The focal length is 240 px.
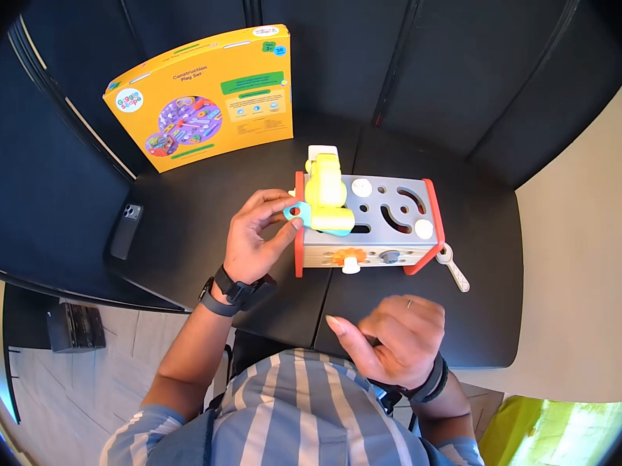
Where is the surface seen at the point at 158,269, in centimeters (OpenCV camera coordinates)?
(-35.6, 8.4, 47.3)

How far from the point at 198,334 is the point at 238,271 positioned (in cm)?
12.1

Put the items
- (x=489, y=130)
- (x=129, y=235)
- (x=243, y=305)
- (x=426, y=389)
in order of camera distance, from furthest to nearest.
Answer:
(x=489, y=130), (x=129, y=235), (x=243, y=305), (x=426, y=389)

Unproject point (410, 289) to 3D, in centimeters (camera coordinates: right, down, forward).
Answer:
(22.8, 12.8, 50.5)

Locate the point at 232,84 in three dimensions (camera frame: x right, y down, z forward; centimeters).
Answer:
(-15.7, -30.2, 39.7)

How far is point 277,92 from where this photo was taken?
0.450 metres

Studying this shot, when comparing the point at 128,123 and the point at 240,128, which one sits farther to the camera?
the point at 240,128

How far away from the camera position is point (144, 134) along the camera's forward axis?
422 mm

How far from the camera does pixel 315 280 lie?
0.470 m

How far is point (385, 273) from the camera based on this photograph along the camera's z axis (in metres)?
0.494

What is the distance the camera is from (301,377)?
349mm

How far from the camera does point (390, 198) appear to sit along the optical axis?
378 mm

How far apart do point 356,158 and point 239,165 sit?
301mm

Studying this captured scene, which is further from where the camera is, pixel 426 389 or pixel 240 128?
pixel 240 128

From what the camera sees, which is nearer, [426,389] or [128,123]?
[426,389]

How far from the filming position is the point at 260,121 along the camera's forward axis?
1.699 feet

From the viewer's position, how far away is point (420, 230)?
35.8cm

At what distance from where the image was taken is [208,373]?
0.323 metres

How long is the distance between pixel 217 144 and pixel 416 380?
0.625 m

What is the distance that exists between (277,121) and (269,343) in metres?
0.517

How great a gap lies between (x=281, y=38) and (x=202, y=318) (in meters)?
0.492

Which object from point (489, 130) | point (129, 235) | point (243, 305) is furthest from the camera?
point (489, 130)

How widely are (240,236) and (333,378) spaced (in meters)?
0.274
